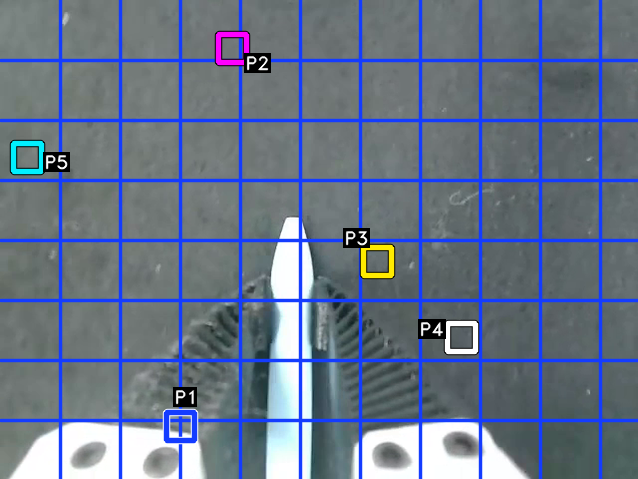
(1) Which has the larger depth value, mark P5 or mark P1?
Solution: mark P5
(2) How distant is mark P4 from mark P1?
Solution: 7.8 centimeters
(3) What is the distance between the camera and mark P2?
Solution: 11.7 centimeters
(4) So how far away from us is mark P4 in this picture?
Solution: 12.5 centimeters
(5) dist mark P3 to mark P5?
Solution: 9.1 centimeters
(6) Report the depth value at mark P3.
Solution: 12.0 centimeters
